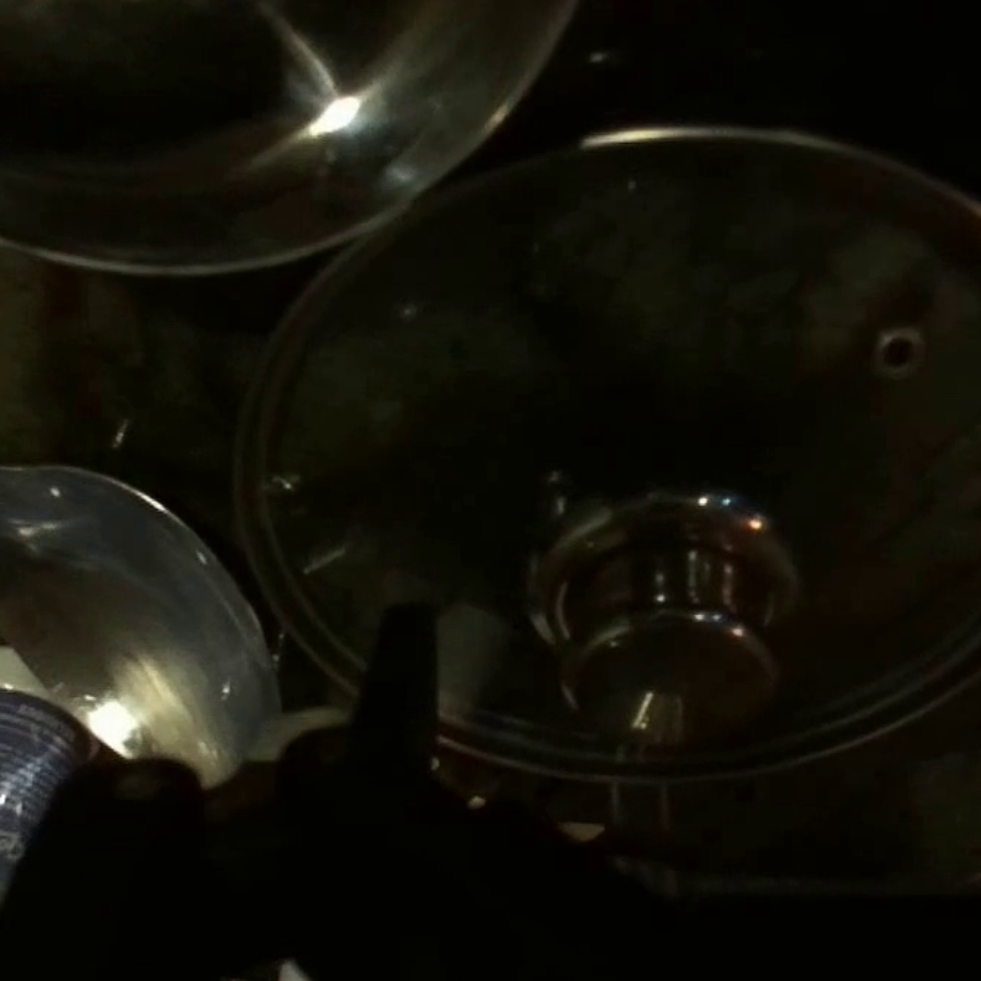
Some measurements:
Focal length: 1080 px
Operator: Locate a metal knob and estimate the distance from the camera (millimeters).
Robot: (666,587), 216 mm
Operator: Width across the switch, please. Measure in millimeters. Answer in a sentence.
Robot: I'd need a view that shows the switch, and this one doesn't.
